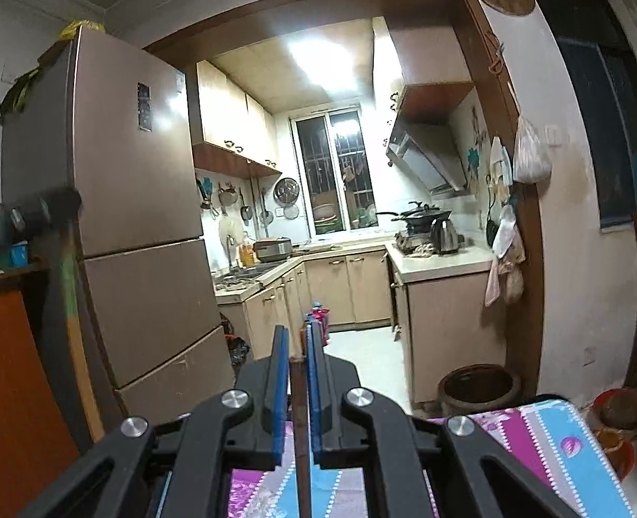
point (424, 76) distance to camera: 52.1 in
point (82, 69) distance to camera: 23.7 in
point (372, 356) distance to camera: 94.6 in
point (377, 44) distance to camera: 70.7 in
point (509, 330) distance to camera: 55.0 in
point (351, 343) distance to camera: 107.5 in
